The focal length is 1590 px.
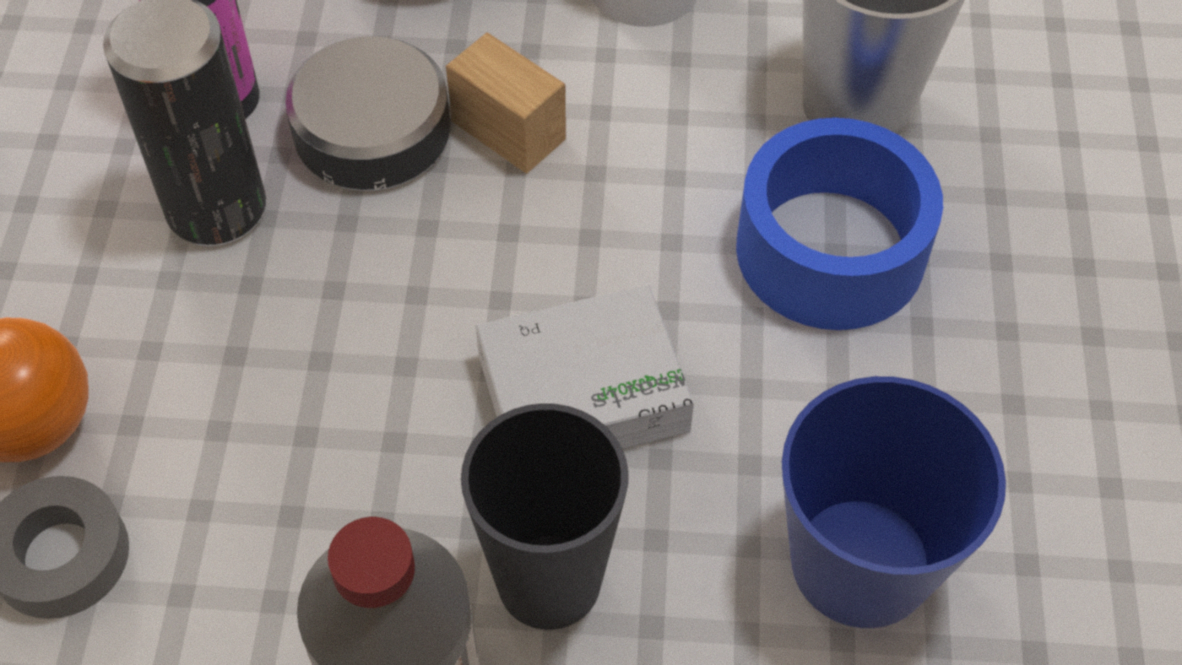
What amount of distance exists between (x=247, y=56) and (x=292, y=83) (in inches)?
1.21

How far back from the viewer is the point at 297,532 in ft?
2.407

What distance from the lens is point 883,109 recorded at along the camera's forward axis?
32.61 inches

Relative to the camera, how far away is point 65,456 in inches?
29.71

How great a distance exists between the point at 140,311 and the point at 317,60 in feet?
0.537

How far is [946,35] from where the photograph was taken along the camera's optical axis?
79.5cm

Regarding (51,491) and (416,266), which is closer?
(51,491)

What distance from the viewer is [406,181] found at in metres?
0.839

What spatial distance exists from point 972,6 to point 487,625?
46.5 centimetres

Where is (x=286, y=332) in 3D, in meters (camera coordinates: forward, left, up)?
(0.793, 0.152, 0.000)

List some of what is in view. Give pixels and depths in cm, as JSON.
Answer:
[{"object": "can", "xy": [368, 113], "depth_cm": 82.5}]

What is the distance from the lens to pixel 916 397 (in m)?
0.678

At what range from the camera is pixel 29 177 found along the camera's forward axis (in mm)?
845

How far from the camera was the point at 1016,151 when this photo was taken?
858 mm

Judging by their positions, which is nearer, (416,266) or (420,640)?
(420,640)

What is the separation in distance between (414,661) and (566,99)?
0.388 metres

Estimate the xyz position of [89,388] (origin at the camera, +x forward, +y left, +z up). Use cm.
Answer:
(77.5, 24.5, -2.7)

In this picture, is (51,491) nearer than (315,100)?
Yes
